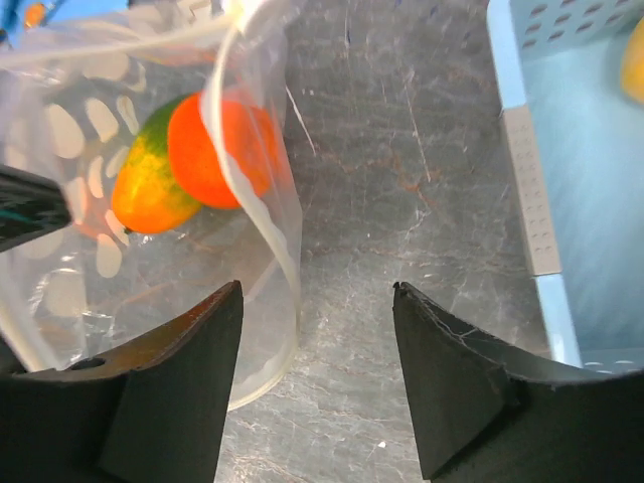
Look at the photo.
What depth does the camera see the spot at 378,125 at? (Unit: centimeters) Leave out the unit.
28.9

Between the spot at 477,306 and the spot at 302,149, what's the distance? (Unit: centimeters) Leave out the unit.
17.2

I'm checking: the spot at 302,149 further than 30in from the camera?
No

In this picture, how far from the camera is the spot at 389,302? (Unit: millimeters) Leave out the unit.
279

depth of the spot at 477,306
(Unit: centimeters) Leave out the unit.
26.1

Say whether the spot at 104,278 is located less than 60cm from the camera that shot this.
Yes

